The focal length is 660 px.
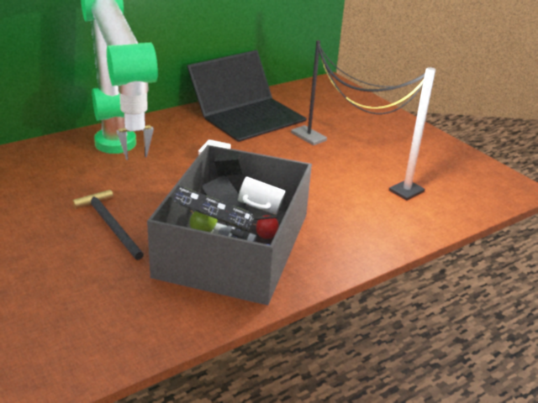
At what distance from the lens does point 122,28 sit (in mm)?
1732

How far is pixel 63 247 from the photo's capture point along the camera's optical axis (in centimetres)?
168.4

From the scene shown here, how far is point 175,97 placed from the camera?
240.2cm

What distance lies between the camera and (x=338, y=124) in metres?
2.372

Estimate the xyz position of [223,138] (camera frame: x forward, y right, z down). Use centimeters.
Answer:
(223.0, -15.6, -21.3)

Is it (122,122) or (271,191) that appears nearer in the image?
(271,191)

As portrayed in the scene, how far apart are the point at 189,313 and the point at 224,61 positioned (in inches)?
46.72

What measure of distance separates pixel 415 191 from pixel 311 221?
0.364m

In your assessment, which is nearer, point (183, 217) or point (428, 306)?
point (183, 217)

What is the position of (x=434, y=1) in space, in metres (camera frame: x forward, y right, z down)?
(4.287, 1.079, -1.310)

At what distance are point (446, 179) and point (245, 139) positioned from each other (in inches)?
26.62

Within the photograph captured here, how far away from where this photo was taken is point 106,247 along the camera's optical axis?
5.557ft

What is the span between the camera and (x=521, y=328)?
287.5 cm

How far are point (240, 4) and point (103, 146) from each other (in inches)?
29.09

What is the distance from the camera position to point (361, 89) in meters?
2.007

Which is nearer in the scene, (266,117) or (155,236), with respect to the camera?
(155,236)

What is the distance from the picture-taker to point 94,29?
1.949 m
